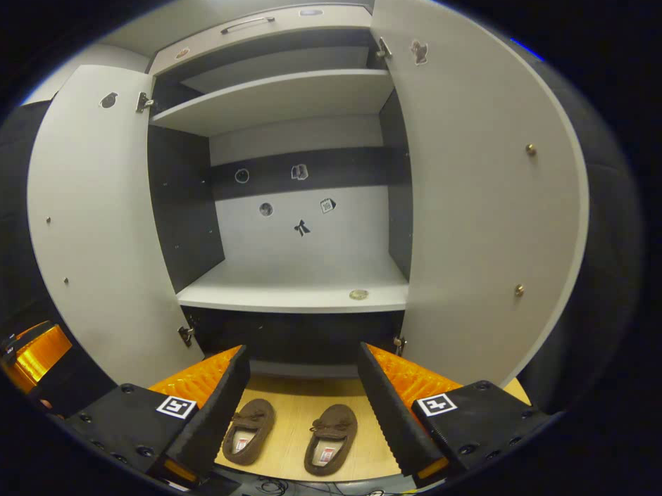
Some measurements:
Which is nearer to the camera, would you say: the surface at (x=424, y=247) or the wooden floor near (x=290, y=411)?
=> the surface at (x=424, y=247)
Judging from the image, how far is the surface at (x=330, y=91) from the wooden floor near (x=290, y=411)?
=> 775 mm
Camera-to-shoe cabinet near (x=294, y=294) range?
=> 416 mm
